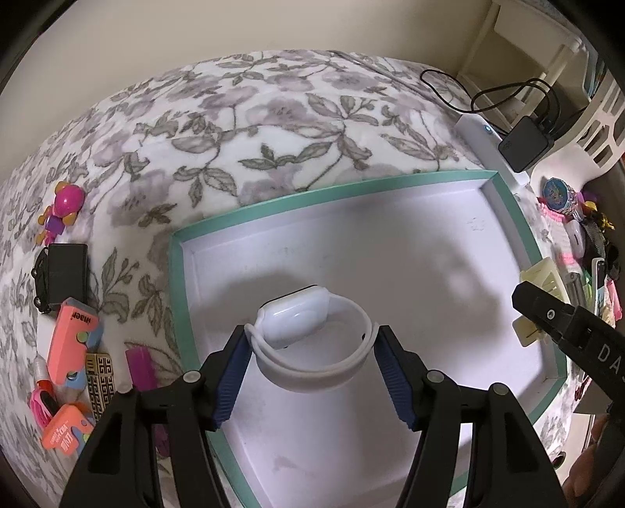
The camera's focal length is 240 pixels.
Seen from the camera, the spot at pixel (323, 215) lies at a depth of 6.7 inches.
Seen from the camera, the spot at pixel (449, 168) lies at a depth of 8.2 inches.
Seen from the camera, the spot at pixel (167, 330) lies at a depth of 5.6 inches.
